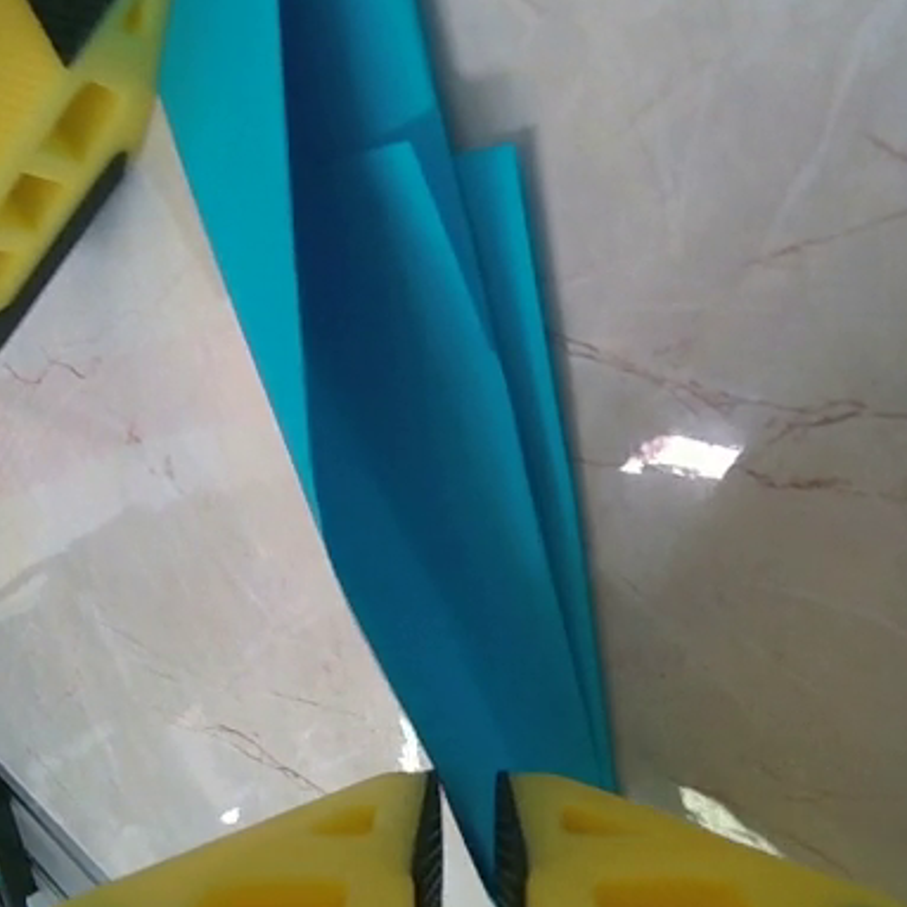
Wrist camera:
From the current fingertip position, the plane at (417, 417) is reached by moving 5 mm to the left, 35 mm up and 20 mm forward.
